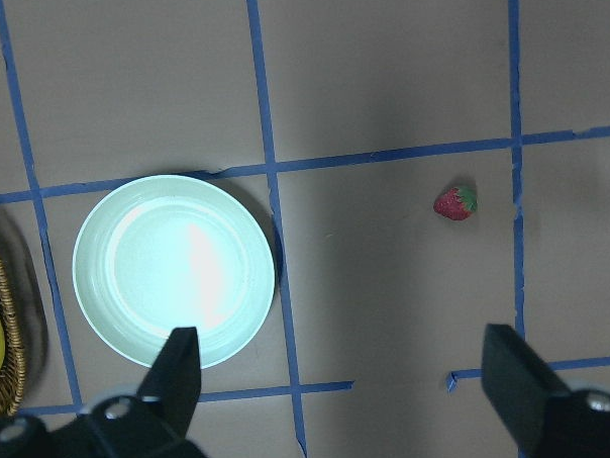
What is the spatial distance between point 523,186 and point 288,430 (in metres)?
0.354

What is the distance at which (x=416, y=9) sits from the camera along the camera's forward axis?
0.431 metres

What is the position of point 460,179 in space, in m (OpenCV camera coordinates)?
(0.151, -0.048, 0.461)

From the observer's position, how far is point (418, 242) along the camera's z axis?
0.474m

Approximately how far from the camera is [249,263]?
0.469 metres

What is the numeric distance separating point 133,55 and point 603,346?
1.826 ft

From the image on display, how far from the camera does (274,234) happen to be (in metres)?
0.475

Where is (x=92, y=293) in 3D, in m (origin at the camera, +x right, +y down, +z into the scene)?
(-0.212, 0.065, 0.472)

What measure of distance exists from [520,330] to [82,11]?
532 millimetres

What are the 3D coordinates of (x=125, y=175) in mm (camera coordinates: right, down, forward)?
(-177, -53, 466)

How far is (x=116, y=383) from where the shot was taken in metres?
0.511

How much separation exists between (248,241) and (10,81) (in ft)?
0.900

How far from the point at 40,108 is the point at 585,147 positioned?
0.527m

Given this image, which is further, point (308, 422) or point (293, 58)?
point (308, 422)

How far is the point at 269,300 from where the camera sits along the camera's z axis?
464mm

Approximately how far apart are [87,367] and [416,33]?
476mm

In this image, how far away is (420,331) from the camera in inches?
19.38

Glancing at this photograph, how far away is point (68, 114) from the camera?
0.456 metres

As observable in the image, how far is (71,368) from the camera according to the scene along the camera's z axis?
0.507 meters

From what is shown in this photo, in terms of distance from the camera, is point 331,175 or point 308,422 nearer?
point 331,175
